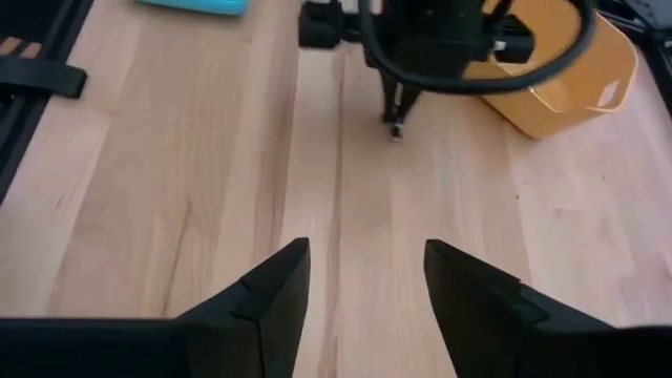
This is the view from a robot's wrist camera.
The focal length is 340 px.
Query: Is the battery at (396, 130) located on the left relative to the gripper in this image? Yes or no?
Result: No.
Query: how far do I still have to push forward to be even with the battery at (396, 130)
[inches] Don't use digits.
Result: Nine inches.
